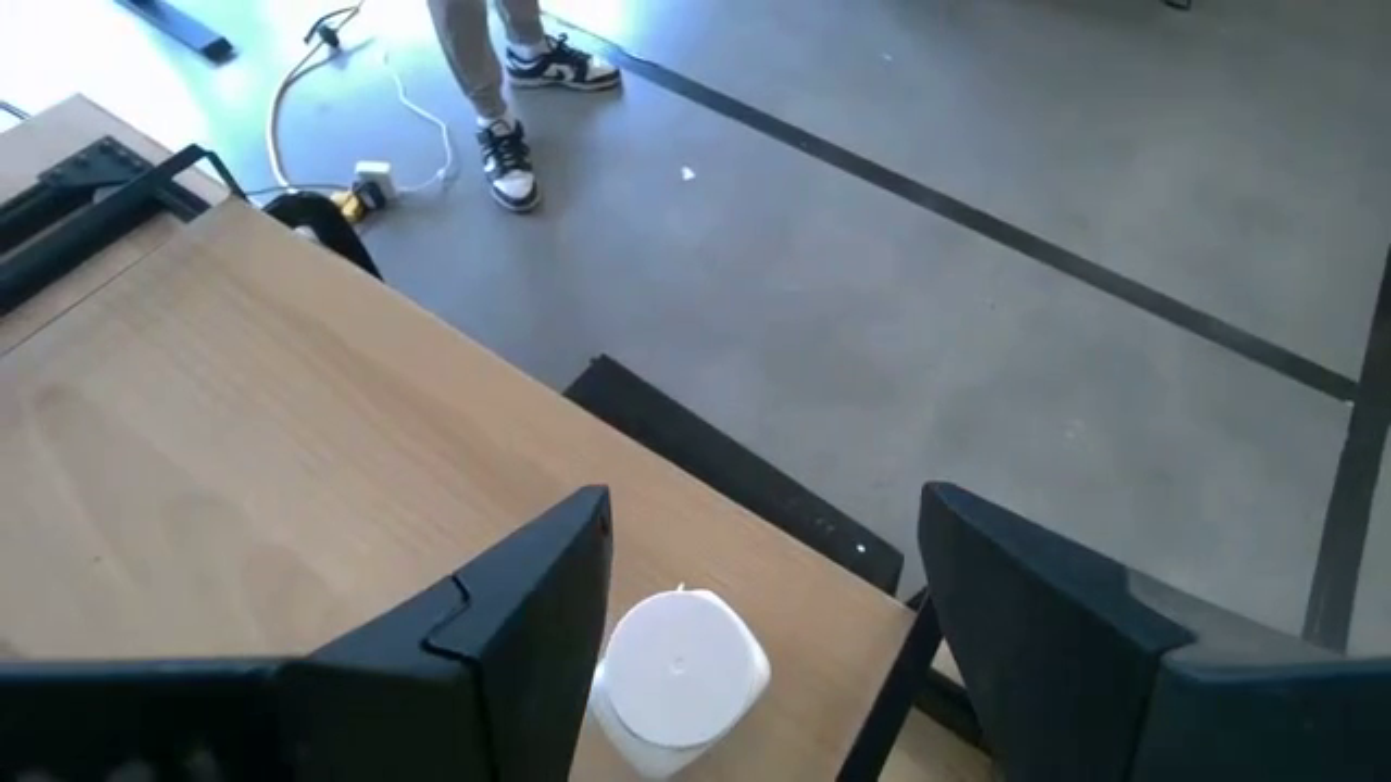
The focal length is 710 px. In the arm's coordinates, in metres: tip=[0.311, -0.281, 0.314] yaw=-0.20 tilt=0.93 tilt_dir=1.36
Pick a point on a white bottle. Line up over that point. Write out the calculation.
White bottle: pixel (683, 672)
Going straight down, the gripper lands at: (747, 649)
Error right in the picture ≈ -0.017 m
Error up in the picture ≈ -0.007 m
Picture right, in the arm's axes = (cos(yaw), sin(yaw)) = (cos(-0.20), sin(-0.20)) = (0.980, -0.199)
Picture up, in the arm's axes = (-sin(yaw), cos(yaw)) = (0.199, 0.980)
Move = error right × picture right + error up × picture up = -0.017 × (0.980, -0.199) + (-0.007) × (0.199, 0.980) = (-0.018, -0.003) m
New position = tip + move = (0.311, -0.281) + (-0.018, -0.003) = (0.293, -0.284) m
Length of the move = √((-0.018)² + (-0.003)²) = 0.018 m
Lined up already (within 0.02 m)? 0.018 < 0.02, so yes
